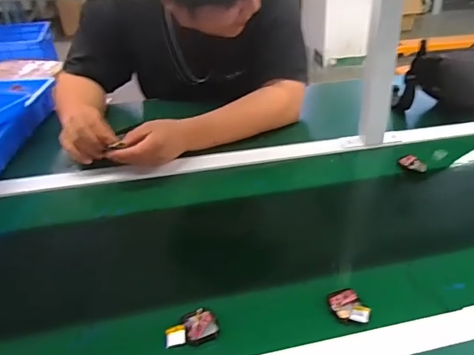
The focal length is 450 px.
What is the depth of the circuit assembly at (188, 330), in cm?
51.1
